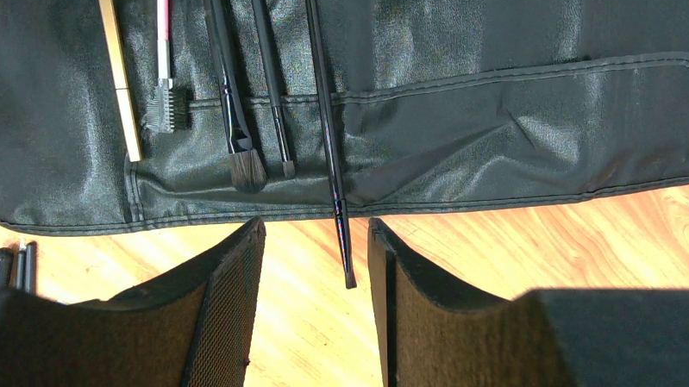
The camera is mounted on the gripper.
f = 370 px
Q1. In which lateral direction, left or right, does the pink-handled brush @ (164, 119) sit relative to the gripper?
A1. Left.

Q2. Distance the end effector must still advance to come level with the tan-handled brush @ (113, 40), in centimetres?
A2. 10cm.

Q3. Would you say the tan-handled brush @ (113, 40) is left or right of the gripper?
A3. Left.

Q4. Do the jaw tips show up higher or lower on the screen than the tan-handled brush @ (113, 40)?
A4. Lower.

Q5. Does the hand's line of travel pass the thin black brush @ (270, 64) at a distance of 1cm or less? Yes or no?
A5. No.

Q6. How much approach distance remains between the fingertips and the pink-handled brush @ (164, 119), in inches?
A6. 3in.

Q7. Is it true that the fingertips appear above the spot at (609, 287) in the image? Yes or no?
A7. Yes.

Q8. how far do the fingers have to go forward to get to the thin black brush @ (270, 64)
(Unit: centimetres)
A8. 9cm.

